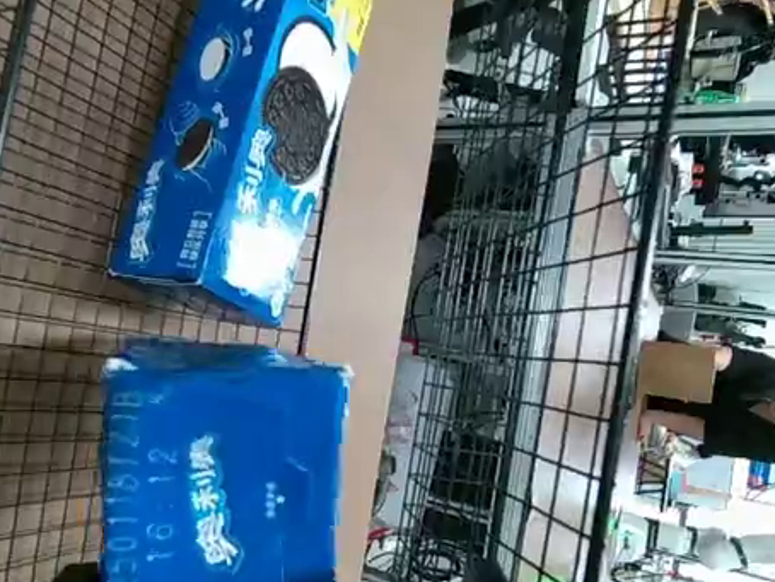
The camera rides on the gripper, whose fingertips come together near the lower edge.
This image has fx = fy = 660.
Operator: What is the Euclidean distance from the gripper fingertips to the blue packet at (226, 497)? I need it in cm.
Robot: 3.5 cm
